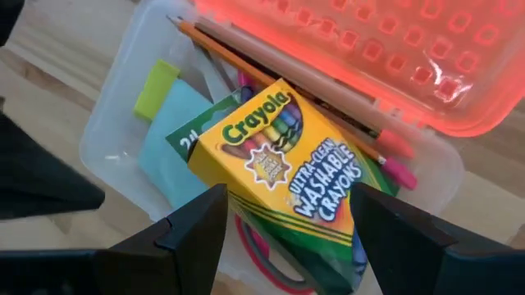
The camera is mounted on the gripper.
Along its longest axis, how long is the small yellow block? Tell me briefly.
46 millimeters or so.
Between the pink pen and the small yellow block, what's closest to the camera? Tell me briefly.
Pretty sure it's the pink pen.
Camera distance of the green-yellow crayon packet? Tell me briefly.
Roughly 127 millimeters.
